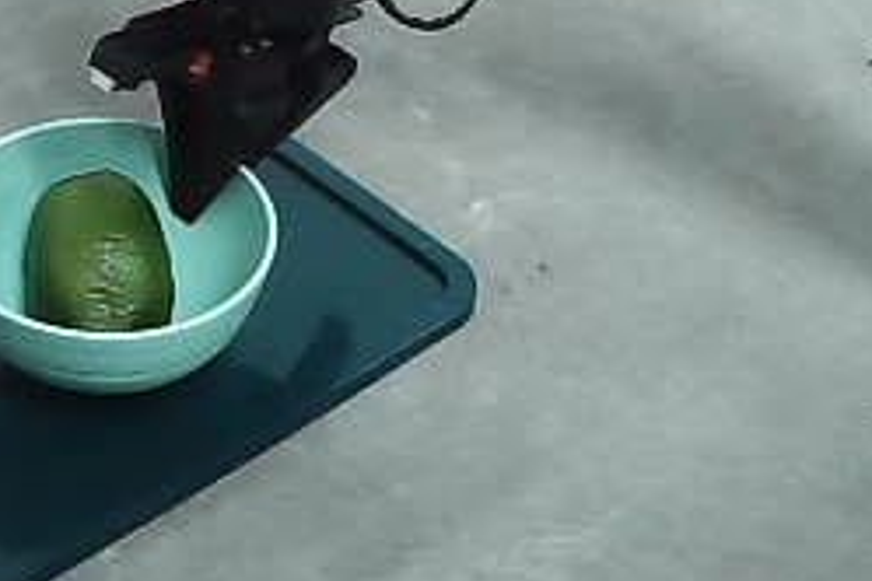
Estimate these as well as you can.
### How far is the avocado from me, looking through this camera?
A) 0.32 m
B) 0.57 m
B

### Test: the avocado width greater than 0.03 m?
A) Yes
B) No
A

### Quick check: how far is the round mint-green bowl at column 225, row 253 from the avocado at column 99, row 271?
A) 0.06 m
B) 0.03 m
A

